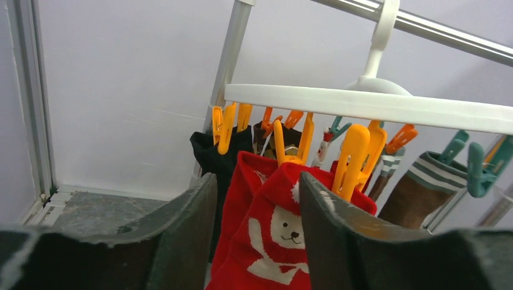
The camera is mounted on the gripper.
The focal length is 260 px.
- Straight-line distance, gripper fingertips to the sock at (216, 163)? Use mm.
- About 180 mm.
